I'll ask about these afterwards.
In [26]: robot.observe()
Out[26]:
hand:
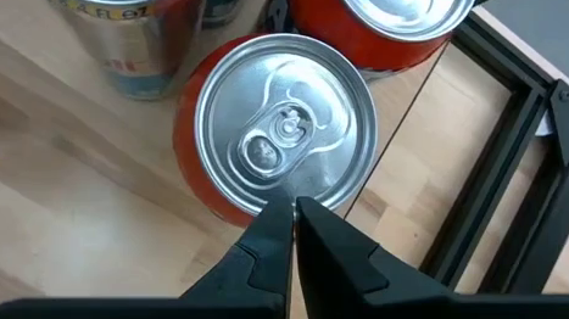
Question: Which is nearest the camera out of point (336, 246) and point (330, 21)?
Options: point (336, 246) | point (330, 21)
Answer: point (336, 246)

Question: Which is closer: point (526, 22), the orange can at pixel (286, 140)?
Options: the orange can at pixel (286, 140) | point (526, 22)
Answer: the orange can at pixel (286, 140)

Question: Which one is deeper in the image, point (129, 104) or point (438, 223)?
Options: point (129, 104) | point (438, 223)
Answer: point (438, 223)

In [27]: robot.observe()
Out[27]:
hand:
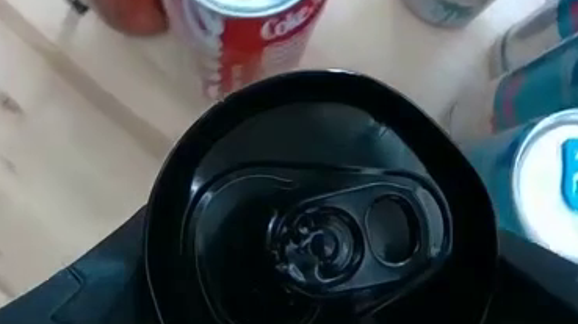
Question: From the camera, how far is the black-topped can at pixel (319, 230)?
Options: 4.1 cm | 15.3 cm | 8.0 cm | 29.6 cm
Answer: 8.0 cm

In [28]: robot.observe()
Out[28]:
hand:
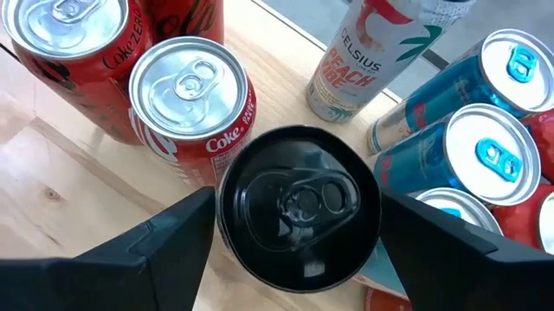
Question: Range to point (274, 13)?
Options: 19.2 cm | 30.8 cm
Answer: 30.8 cm

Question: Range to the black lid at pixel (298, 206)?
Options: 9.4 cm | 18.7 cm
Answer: 9.4 cm

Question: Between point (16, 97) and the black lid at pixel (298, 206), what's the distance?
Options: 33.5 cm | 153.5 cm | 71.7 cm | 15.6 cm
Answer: 33.5 cm

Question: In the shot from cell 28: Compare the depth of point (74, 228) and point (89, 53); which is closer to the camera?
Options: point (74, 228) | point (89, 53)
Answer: point (89, 53)

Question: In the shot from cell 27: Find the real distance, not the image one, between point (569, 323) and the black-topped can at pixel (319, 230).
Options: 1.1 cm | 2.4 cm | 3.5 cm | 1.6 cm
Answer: 3.5 cm

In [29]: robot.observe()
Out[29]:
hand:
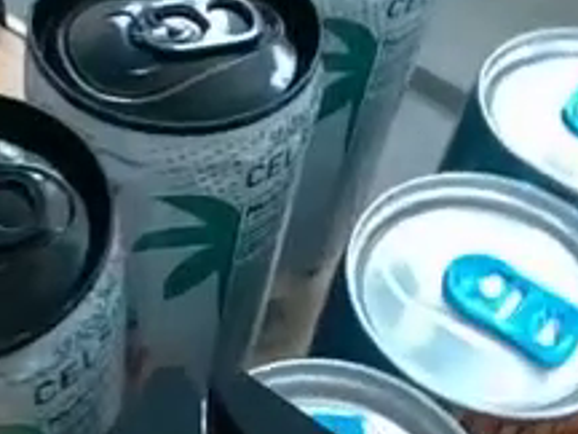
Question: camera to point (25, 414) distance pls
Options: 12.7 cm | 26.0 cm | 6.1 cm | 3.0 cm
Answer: 12.7 cm

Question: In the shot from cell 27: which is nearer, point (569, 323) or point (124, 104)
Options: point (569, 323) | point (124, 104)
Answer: point (569, 323)

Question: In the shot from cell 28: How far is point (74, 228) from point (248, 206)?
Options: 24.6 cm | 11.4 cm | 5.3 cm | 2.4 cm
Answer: 24.6 cm

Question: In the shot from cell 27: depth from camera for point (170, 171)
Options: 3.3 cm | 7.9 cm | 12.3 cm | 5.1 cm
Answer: 7.9 cm

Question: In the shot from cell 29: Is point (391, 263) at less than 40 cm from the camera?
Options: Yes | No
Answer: Yes

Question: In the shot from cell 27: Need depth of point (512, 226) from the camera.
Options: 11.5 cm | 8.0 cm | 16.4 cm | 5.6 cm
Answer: 16.4 cm

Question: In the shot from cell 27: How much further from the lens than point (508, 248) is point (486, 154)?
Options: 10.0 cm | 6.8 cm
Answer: 10.0 cm

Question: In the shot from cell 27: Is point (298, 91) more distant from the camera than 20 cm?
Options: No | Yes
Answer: No

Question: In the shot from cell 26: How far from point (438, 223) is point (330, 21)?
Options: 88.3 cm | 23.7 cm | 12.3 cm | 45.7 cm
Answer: 23.7 cm

